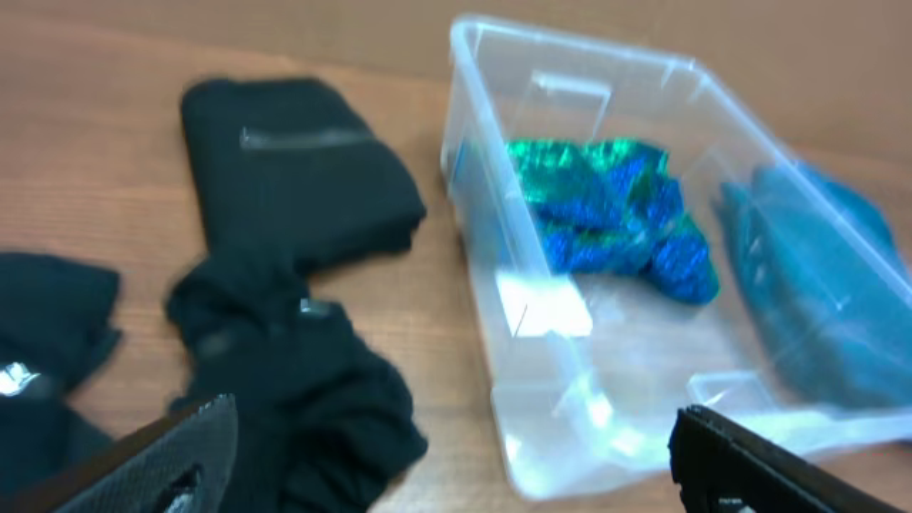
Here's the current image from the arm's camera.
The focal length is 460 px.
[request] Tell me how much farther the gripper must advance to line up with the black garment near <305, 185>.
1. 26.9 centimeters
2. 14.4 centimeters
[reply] 1. 26.9 centimeters
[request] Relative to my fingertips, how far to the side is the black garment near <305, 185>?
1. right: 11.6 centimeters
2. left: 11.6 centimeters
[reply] 2. left: 11.6 centimeters
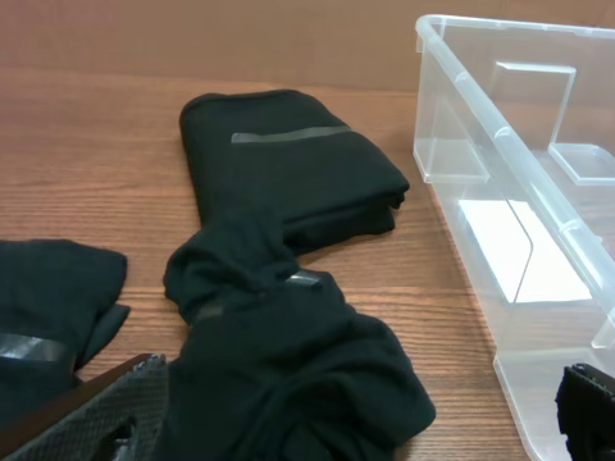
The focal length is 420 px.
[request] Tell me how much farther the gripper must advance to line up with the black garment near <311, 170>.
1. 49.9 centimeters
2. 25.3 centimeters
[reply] 2. 25.3 centimeters
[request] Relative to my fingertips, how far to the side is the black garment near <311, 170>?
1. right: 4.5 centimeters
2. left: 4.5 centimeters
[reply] 2. left: 4.5 centimeters
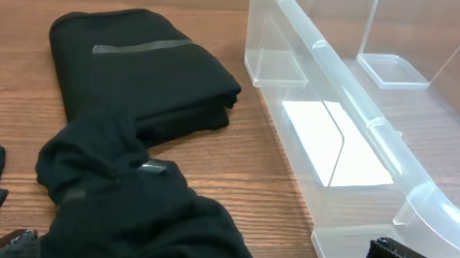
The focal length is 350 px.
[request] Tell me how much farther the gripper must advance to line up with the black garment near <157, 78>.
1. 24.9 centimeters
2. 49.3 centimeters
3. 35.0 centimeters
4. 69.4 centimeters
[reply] 1. 24.9 centimeters
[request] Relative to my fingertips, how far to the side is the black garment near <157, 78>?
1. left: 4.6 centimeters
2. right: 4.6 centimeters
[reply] 1. left: 4.6 centimeters
